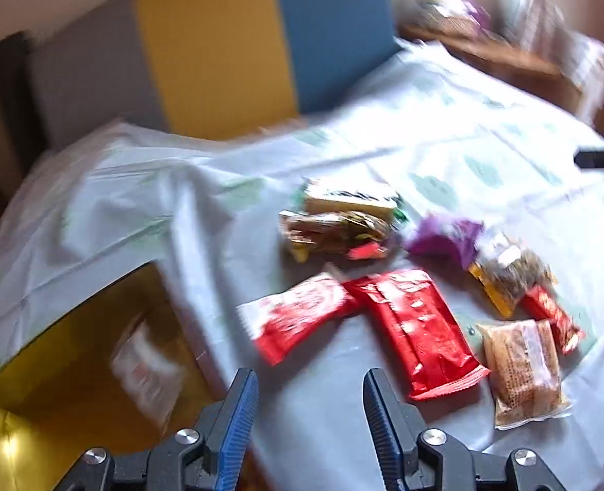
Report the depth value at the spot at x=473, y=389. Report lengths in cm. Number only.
18.7
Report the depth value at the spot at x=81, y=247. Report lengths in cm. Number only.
33.4
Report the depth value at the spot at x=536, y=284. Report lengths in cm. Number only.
22.5
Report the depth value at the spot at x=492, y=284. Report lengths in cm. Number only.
23.2
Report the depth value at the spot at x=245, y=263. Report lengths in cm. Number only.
28.2
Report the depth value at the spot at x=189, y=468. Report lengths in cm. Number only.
6.1
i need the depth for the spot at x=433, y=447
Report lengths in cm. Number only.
6.3
